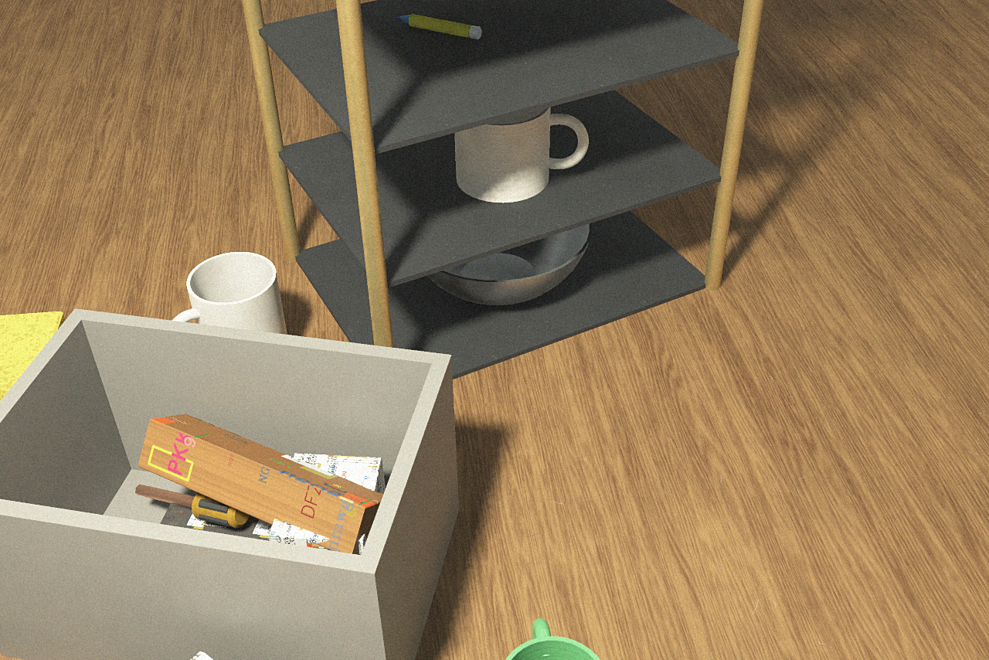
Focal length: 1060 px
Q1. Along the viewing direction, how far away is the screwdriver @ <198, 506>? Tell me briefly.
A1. The screwdriver @ <198, 506> sits about 0.817 m away.

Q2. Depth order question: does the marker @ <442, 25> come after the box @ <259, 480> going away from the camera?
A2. yes

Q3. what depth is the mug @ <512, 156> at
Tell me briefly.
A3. 0.966 m or so.

